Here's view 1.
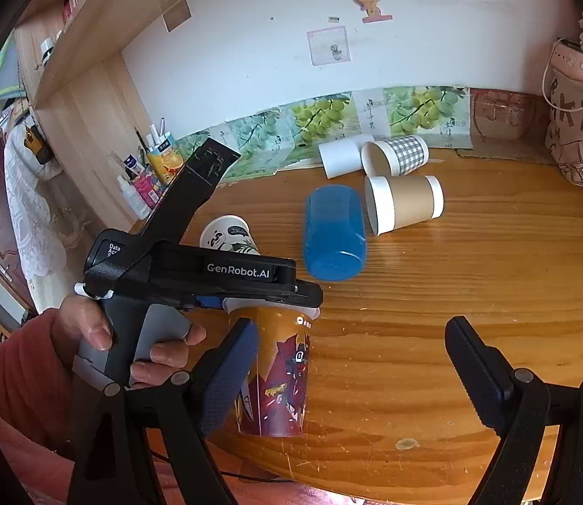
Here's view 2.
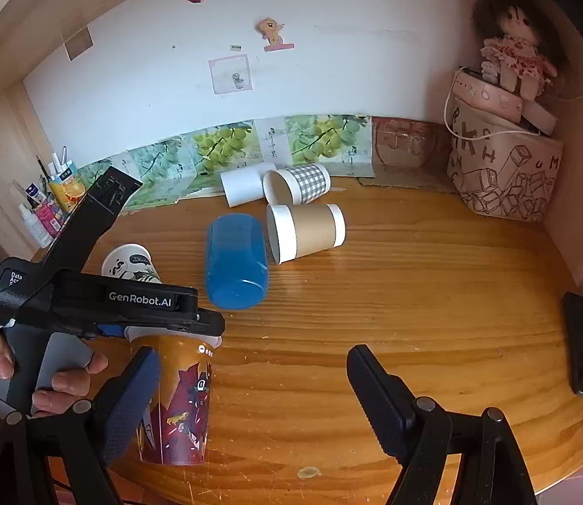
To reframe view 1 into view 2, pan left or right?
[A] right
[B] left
A
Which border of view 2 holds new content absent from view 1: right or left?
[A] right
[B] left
A
